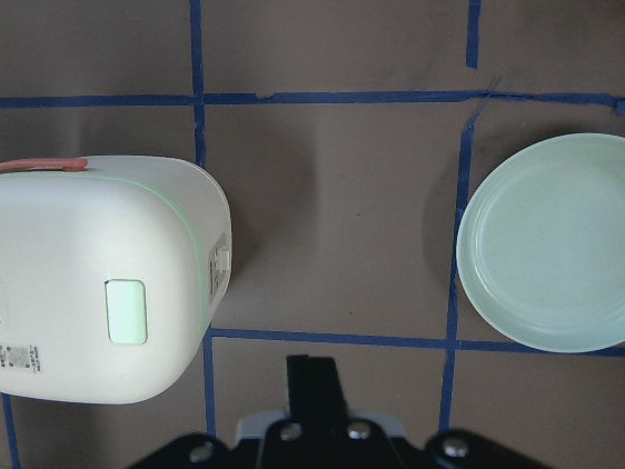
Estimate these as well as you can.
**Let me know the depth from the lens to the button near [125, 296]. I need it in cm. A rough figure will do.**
33 centimeters.

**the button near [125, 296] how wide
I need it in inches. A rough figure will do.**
1 inch.

